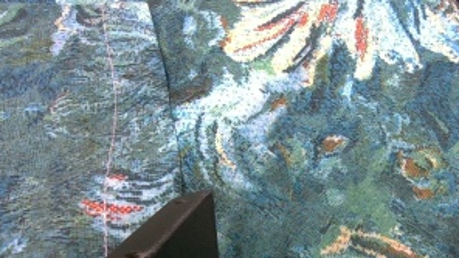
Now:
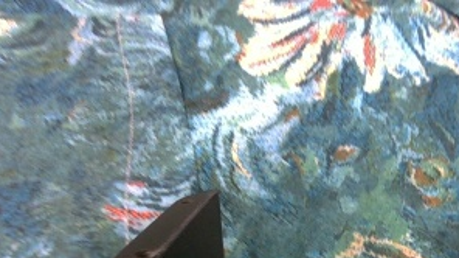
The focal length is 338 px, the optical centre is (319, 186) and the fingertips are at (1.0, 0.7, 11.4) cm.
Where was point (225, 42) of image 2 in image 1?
[210, 27]
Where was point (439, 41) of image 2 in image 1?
[435, 24]
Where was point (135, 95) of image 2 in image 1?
[120, 85]
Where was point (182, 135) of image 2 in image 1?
[165, 126]
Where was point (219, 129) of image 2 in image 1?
[202, 119]
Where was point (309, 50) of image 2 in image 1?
[297, 33]
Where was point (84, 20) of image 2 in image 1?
[68, 9]
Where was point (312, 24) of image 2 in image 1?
[301, 5]
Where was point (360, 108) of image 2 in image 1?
[350, 96]
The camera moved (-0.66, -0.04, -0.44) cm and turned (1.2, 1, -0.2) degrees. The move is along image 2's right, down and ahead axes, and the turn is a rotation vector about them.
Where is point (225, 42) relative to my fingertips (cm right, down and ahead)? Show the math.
In image 1: (210, 27)
Lens distortion: small
Corrected for the turn = (210, 27) rotated by (-1.2, -1, 0.2) degrees = (205, 34)
Parallax in x = 205 − 225 = -20 px
Pixels from centre = 205 − 319 = -114 px
Depth = (focal length × move right − pixels from centre × move ahead) / parallax = (338 × (-0.66) − (-114) × (-0.44)) / (-20) = (-223.08 − 50.16) / (-20) = -273.24 / (-20) = 13.7 cm
Right of the camera = (x − centre x) × depth / focal length = (225 − 319) × 13.7 / 338 = -3.8 cm
Down from the camera = (y − centre y) × depth / focal length = (42 − 186) × 13.7 / 338 = -5.8 cm
Offset = (right, down, depth) − fingertips = (-3.8, -5.8, 13.7) − (1.0, 0.7, 11.4) = (-4.8, -6.5, 2.3) cm
Is that point where the fingertips would close? no
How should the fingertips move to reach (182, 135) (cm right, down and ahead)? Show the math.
In image 1: (165, 126)
Lens distortion: small
Corrected for the turn = (165, 126) rotated by (-1.2, -1, 0.2) degrees = (159, 132)
Parallax in x = 159 − 182 = -23 px
Pixels from centre = 159 − 319 = -160 px
Depth = (focal length × move right − pixels from centre × move ahead) / parallax = (338 × (-0.66) − (-160) × (-0.44)) / (-23) = (-223.08 − 70.4) / (-23) = -293.48 / (-23) = 12.8 cm
Right of the camera = (x − centre x) × depth / focal length = (182 − 319) × 12.8 / 338 = -5.2 cm
Down from the camera = (y − centre y) × depth / focal length = (135 − 186) × 12.8 / 338 = -1.9 cm
Offset = (right, down, depth) − fingertips = (-5.2, -1.9, 12.8) − (1.0, 0.7, 11.4) = (-6.2, -2.6, 1.4) cm
Is that point where the fingertips would close? no
